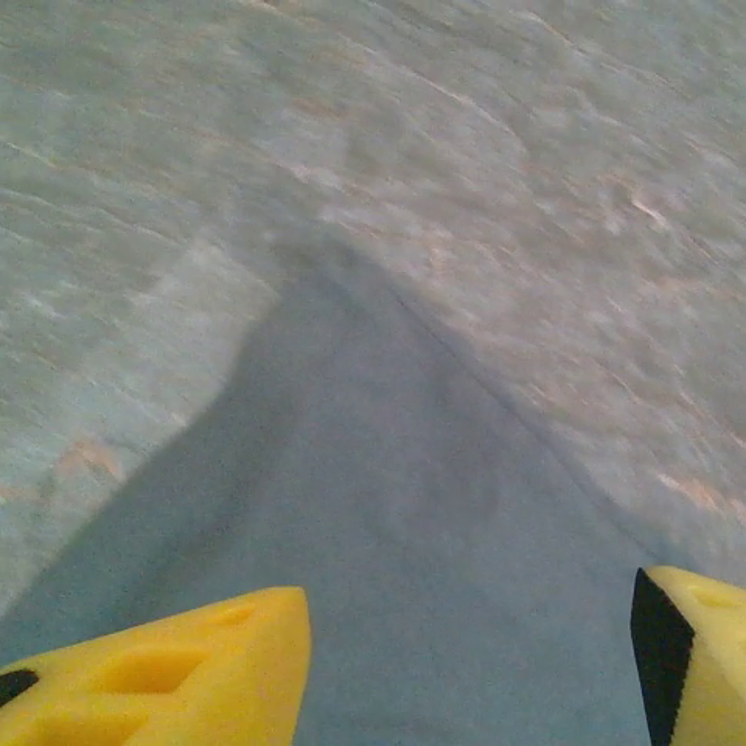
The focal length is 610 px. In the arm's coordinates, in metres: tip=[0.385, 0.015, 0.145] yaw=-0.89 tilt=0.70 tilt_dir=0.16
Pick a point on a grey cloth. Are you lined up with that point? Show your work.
Grey cloth: at (361, 470)
Going straight down, the gripper lands at: (330, 522)
Gap right in the picture ≈ 0.010 m
Gap up in the picture ≈ 0.017 m
Picture right, in the arm's axes = (cos(yaw), sin(yaw)) = (cos(-0.89), sin(-0.89)) = (0.629, -0.777)
Picture up, in the arm's axes = (-sin(yaw), cos(yaw)) = (0.777, 0.629)
Move = gap right × picture right + gap up × picture up = 0.010 × (0.629, -0.777) + 0.017 × (0.777, 0.629) = (0.019, 0.003) m
New position = tip + move = (0.385, 0.015) + (0.019, 0.003) = (0.404, 0.018) m
Distance to move = √(0.019² + 0.003²) = 0.019 m
Lined up (within 0.02 m)? 0.019 < 0.02, so yes
